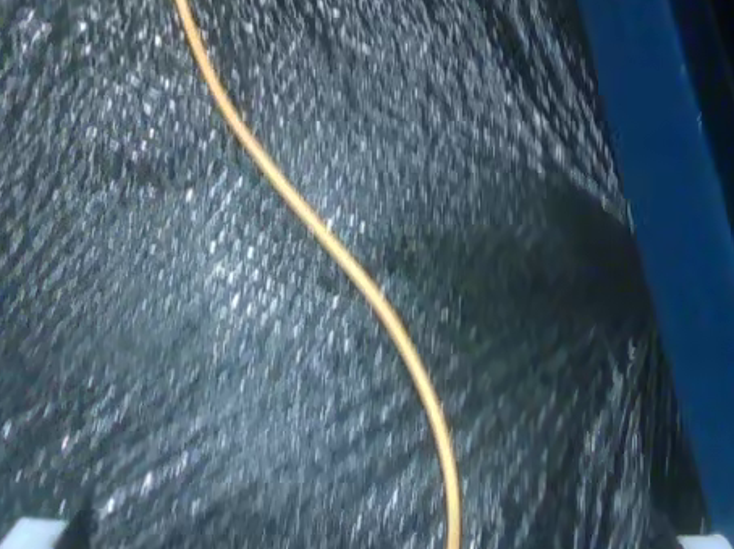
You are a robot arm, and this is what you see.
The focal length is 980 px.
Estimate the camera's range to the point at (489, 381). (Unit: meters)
0.501

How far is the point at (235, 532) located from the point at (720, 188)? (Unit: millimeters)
317

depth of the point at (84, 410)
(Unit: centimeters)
48.0

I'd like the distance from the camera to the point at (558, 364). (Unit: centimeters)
50.6

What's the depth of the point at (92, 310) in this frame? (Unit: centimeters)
49.4

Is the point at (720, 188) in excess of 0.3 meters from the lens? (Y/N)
Y

